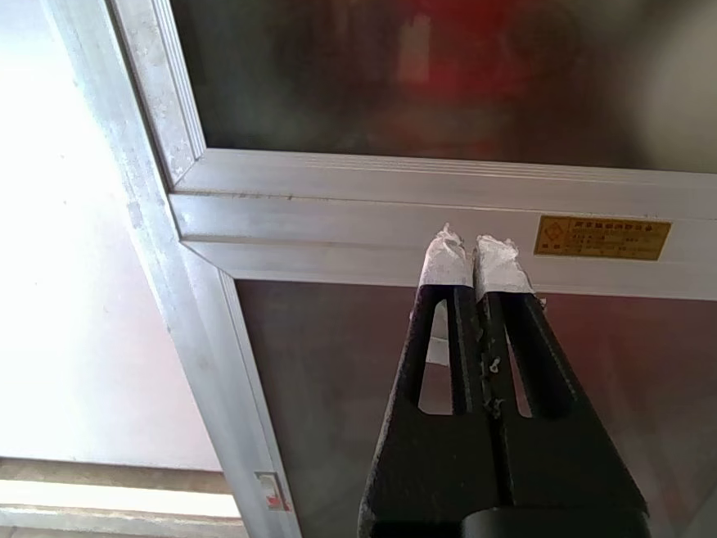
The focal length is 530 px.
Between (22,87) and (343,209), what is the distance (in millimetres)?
435

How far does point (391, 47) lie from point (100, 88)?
177mm

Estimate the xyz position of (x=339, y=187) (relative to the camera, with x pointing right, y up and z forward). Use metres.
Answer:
(-0.012, 0.054, 0.358)

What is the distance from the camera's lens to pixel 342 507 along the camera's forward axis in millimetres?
633

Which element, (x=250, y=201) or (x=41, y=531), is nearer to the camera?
(x=250, y=201)

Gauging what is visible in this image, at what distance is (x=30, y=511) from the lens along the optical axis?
3.787 feet

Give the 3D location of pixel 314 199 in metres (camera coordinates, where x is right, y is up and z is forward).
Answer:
(-0.028, 0.047, 0.365)

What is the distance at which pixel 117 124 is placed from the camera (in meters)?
0.350

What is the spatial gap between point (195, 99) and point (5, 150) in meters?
0.434

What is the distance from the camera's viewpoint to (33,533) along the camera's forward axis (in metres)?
1.183

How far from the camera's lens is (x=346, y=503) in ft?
2.057

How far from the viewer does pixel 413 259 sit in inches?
15.02

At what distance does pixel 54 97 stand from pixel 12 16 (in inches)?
3.10

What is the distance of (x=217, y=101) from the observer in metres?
0.335

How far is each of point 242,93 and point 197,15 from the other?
1.84 inches

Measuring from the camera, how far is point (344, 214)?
1.210 ft

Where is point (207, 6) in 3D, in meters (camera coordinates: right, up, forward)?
(-0.082, 0.144, 0.301)

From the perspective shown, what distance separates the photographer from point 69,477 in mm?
1086

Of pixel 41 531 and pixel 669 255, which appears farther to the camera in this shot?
pixel 41 531

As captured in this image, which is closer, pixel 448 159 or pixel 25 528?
pixel 448 159

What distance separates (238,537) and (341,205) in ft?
3.321
